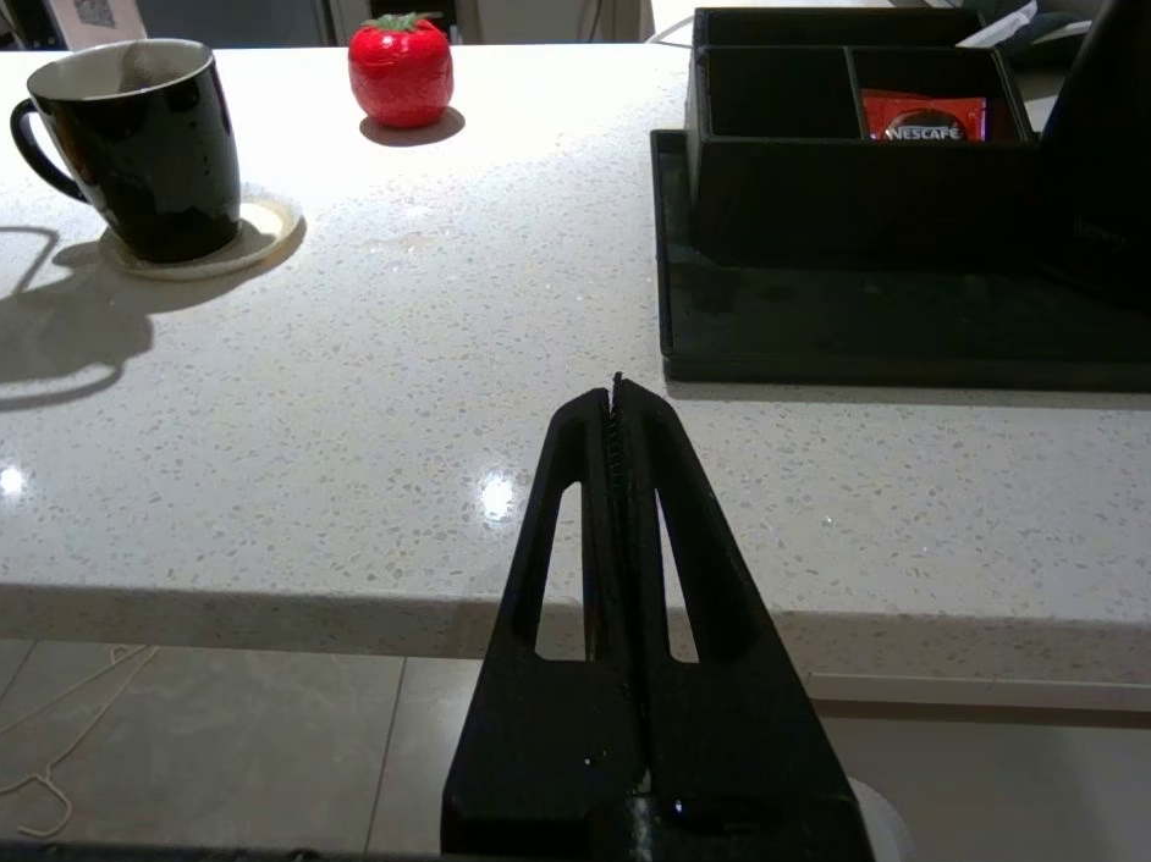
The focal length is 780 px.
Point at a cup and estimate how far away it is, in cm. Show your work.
Position in the image: (141, 148)
Opposite edges: (70, 171), (232, 131)
Span in the image = sqrt((232 - 70)^2 + (171 - 131)^2) = 167 px
True span ≈ 8.4 cm
Distance = focal length * true span / span in the image = 780 * 8.4 / 167 = 39.2 cm
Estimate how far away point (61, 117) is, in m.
0.373
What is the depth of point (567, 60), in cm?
64.6
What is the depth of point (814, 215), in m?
0.388
